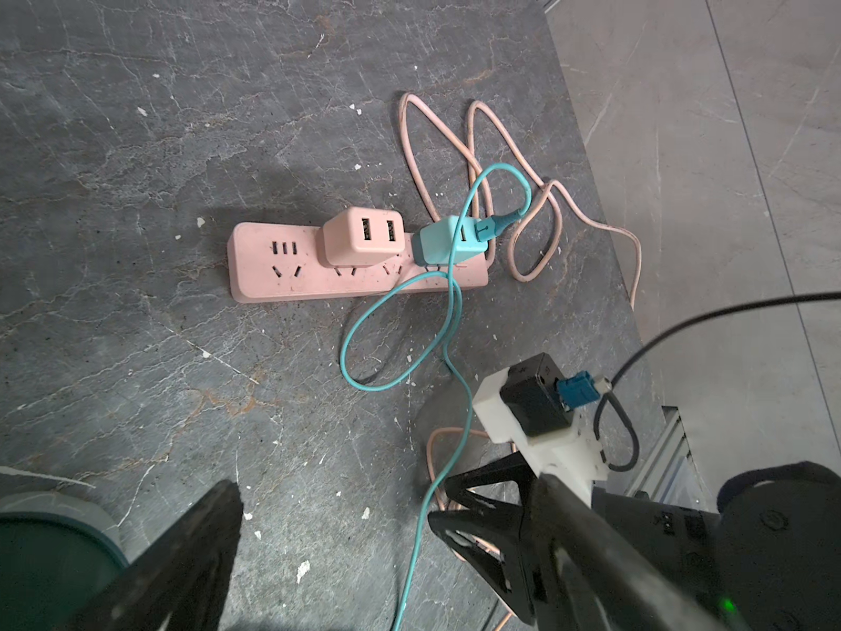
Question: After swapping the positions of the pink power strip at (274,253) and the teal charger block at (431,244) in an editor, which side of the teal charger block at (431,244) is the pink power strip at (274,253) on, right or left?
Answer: Right

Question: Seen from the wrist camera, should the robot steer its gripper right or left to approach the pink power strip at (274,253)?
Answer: Left

